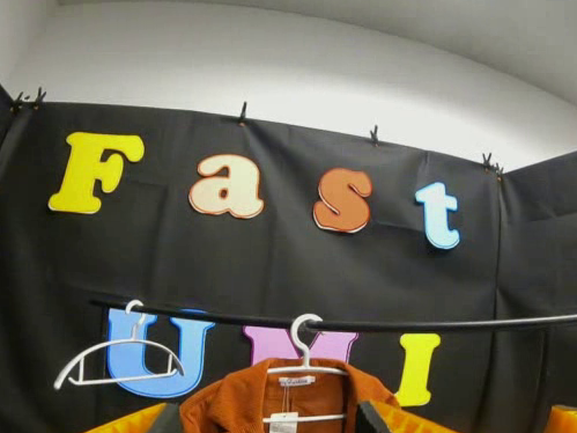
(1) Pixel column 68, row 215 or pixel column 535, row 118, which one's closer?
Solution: pixel column 68, row 215
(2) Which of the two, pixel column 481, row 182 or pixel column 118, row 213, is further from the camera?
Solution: pixel column 481, row 182
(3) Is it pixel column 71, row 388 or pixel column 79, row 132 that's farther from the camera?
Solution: pixel column 79, row 132
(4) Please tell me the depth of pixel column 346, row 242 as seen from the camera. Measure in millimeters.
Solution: 1173
